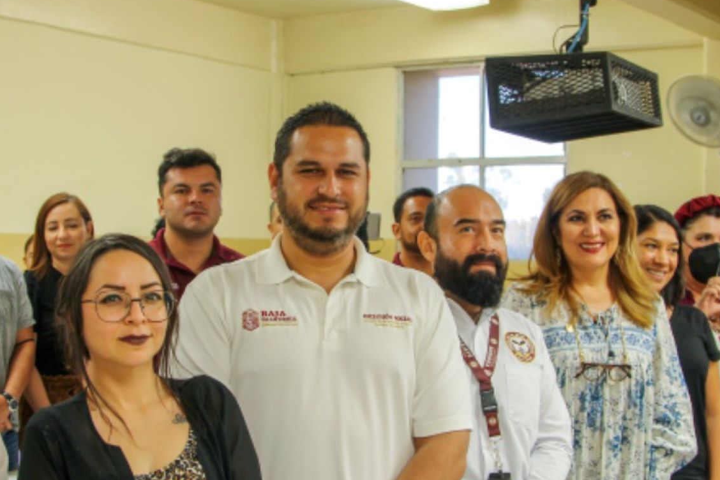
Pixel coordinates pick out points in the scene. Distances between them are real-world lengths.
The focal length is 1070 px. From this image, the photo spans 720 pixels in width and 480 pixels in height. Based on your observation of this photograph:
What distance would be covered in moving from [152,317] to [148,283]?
64mm

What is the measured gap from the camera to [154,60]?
28.1 feet

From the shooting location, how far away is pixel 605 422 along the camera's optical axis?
2.75 metres

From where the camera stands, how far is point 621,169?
8.34 metres

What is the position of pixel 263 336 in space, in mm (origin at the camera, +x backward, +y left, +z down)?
(-2098, 190, 190)

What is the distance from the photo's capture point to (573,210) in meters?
2.89

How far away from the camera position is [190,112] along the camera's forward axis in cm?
886

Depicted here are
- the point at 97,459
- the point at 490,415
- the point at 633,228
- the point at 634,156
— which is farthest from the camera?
the point at 634,156

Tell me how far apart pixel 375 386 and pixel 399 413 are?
8cm

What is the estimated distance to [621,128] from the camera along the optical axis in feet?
12.0

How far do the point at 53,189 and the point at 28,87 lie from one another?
756mm

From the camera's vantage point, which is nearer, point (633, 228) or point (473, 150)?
point (633, 228)

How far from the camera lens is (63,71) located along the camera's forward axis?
25.7 ft

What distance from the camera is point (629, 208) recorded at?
2.96 metres

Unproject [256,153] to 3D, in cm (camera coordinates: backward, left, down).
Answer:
(-951, 92, -77)

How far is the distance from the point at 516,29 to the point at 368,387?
6.87 metres

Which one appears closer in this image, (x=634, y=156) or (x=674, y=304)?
(x=674, y=304)

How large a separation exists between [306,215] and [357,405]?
0.40 m

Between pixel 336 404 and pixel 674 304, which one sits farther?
pixel 674 304

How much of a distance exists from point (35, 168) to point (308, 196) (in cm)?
590

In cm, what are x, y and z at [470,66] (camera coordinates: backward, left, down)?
(-899, -92, -145)

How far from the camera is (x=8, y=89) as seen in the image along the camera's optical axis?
24.3 feet

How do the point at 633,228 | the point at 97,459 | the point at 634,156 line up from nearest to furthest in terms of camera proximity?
the point at 97,459
the point at 633,228
the point at 634,156
